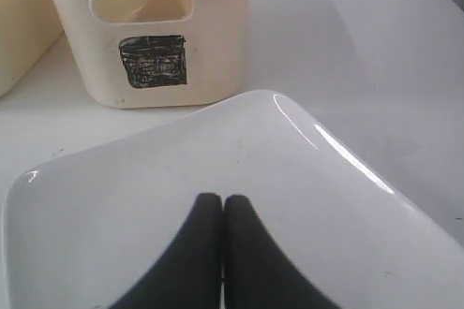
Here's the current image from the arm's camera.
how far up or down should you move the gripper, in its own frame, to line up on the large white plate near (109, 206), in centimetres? down: 11.4 cm
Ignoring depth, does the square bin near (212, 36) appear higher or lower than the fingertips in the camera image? higher
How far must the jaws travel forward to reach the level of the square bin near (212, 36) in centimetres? 25.8 cm
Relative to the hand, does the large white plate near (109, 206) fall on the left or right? left
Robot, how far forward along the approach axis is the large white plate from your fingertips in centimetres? 18.3 cm
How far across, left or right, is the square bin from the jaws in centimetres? left: 0.3 cm
